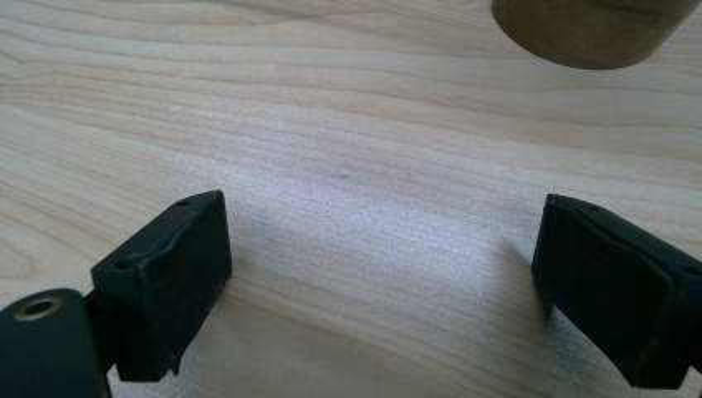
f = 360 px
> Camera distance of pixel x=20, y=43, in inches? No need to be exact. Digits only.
5
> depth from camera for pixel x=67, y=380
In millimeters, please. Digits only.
43
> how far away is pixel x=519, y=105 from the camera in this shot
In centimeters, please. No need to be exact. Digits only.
12
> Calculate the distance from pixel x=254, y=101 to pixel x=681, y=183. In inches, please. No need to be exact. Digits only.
6
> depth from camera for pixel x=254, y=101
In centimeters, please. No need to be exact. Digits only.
13
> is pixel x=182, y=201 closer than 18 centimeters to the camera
yes
